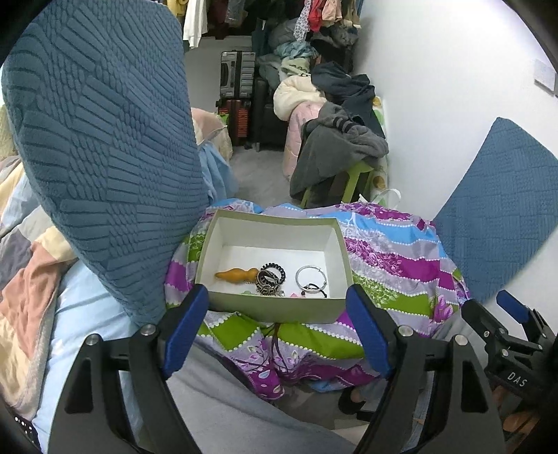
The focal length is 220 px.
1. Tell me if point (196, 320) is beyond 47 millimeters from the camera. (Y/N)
Y
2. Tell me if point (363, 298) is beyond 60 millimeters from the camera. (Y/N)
Y
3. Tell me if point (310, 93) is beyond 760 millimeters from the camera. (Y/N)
Y
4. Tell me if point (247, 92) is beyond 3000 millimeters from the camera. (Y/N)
N
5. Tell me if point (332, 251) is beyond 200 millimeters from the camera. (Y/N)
Y
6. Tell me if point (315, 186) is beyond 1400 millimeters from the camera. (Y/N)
N
